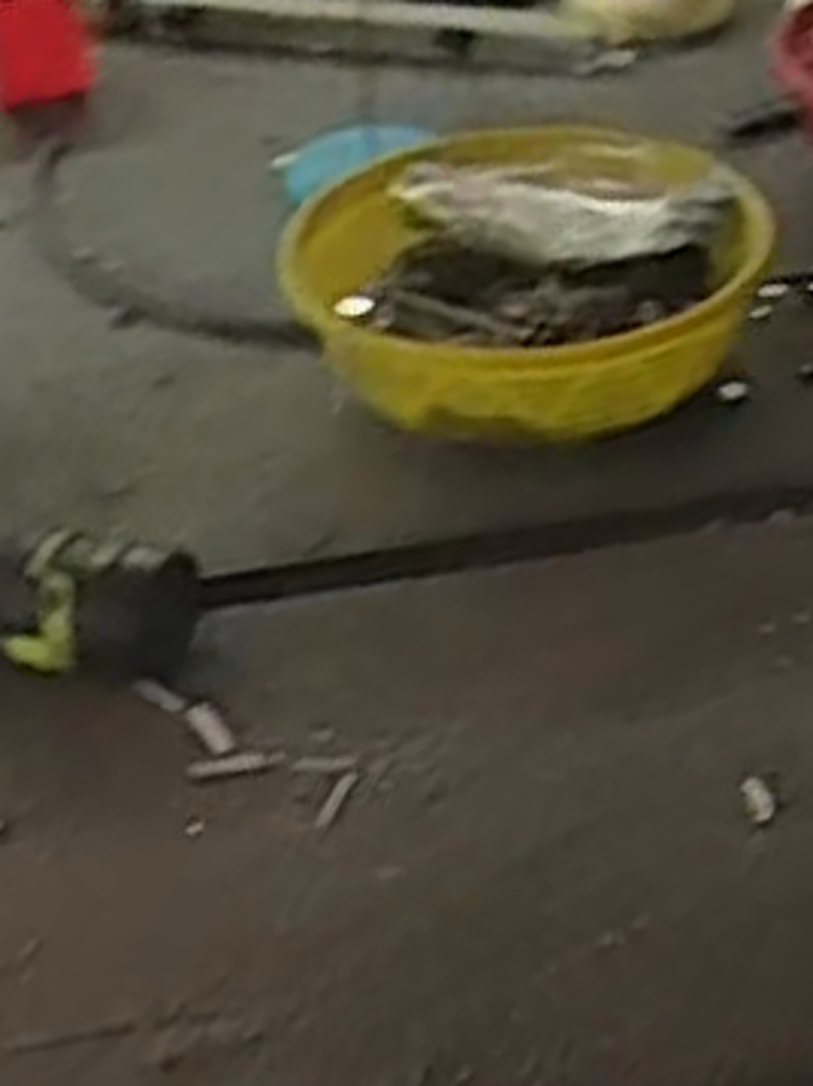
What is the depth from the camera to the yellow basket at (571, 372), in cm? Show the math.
Edge pixels: (274, 265), (773, 265)
Real size parallel to the image plane ≈ 20.8 cm
Size in pixels = 773 - 274 = 499 px
Focal length ≈ 2070 px
Distance = focal length × real size / size in pixels = 2070 × 20.8 / 499 = 86.3 cm
